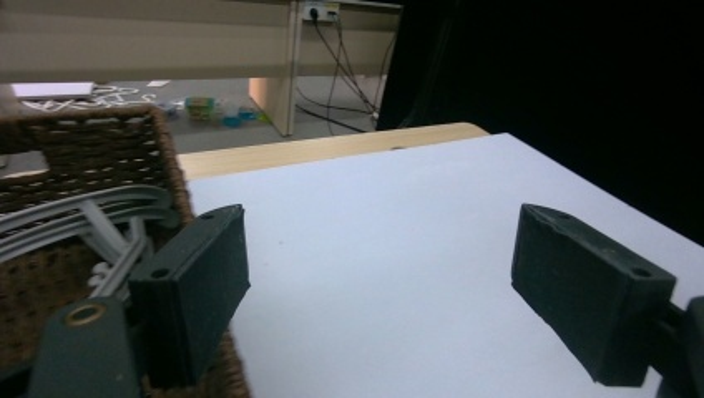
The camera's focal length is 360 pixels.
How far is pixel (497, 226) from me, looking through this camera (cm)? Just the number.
46.6
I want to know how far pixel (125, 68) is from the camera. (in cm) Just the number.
140.8
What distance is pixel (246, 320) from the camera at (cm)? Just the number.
30.1
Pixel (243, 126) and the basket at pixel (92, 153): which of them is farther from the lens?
pixel (243, 126)
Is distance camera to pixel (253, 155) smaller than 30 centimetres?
No.
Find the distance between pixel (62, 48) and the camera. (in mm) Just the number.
1278
